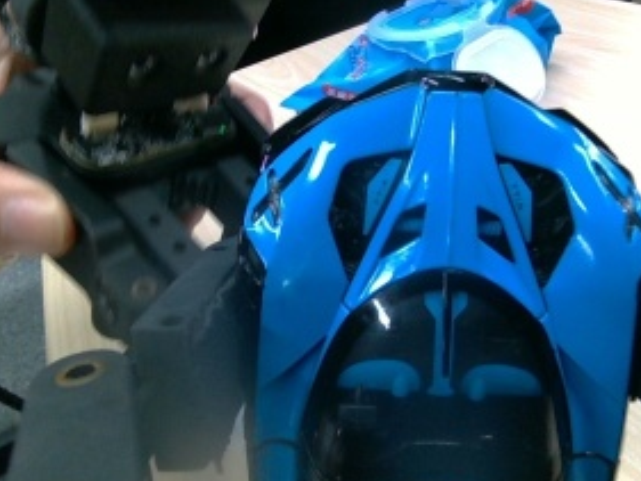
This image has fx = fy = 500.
Along the viewing direction, how far away is the spot at pixel (3,352)? The distance between the lens and the spot at pixel (3,352) is 123.6 cm.
Compute the depth of the spot at pixel (359,345) in camera coordinates. The spot at pixel (359,345) is at a depth of 7.2 cm.
What distance is the spot at pixel (466,117) from the camera at? The spot at pixel (466,117) lies at roughly 6.8 cm from the camera.
